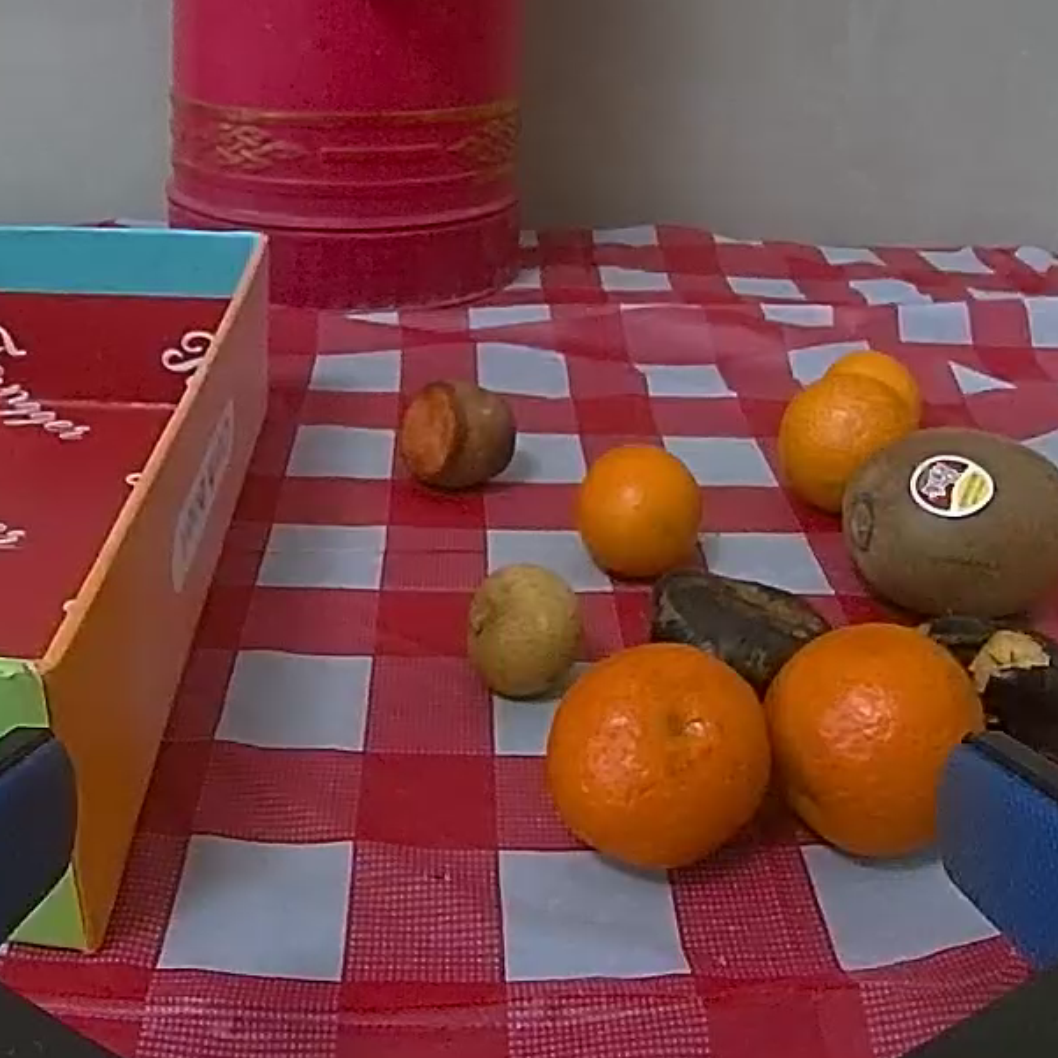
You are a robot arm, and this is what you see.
Q1. If an object at the centre and the kiwi @ (955, 524) were listed from left to right, would the kiwi @ (955, 524) be listed after or before the centre object?
A1. after

Q2. Which way would a fan aimed from the brown cut-faced fruit @ (457, 436) at the kiwi @ (955, 524) push the air, right or left as seen by the camera?
A2. right

Q3. Subtracting the camera distance of the brown cut-faced fruit @ (457, 436) from that of the orange @ (663, 761), is the result positive or negative?
A3. negative

Q4. If my eyes are on the orange @ (663, 761) and I'm where the camera is, should I glance right or left to spot the brown cut-faced fruit @ (457, 436)?
A4. left

